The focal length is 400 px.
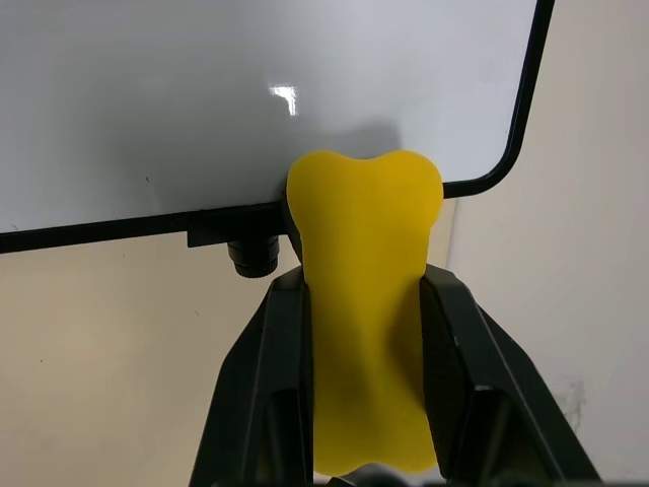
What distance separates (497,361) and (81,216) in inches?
3.38

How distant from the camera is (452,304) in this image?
77mm

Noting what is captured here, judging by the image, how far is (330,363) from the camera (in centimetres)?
8.5

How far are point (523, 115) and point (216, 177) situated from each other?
0.082 meters

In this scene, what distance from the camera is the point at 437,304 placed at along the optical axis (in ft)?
0.254

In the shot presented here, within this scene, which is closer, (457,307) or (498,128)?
(457,307)

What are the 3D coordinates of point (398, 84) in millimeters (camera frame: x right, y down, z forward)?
(19, -38, 95)

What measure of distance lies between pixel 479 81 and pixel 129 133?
83mm

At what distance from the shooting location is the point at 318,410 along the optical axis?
86mm

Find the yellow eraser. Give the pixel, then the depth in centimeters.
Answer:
(365, 334), 8.4 centimeters

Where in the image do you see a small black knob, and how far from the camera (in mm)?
(254, 258), 99 mm

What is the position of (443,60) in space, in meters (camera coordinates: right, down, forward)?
(0.029, -0.043, 0.094)

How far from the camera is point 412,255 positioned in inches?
3.39

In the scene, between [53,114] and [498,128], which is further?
[498,128]

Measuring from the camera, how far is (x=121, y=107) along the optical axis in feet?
0.257

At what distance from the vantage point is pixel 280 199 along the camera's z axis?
0.099 m

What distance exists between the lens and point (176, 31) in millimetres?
76
